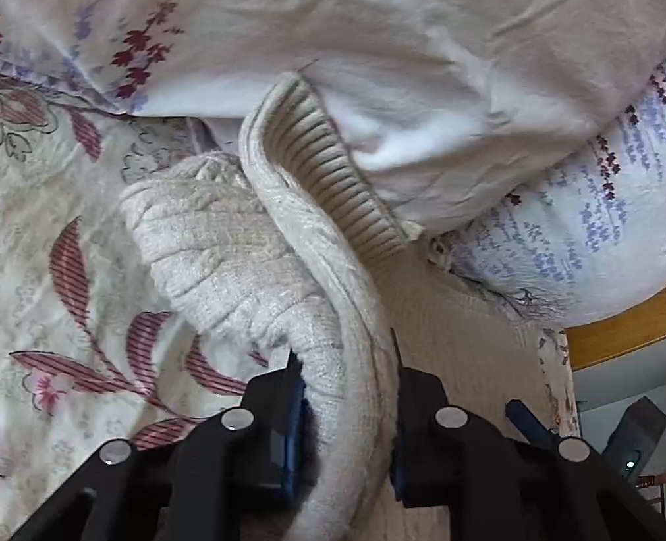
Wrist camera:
Estimate how far from the lens the spot at x=587, y=473 is. A rough figure will do.
0.06 metres
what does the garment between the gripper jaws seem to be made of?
knitted wool or similar yarn
Compute the depth of the spot located at x=329, y=170 in camera coordinates. A rough figure will do.
0.16 metres
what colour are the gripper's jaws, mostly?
black
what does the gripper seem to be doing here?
it seems to be picking up or folding a piece of clothing on a bed.
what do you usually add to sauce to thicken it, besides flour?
cornstarch
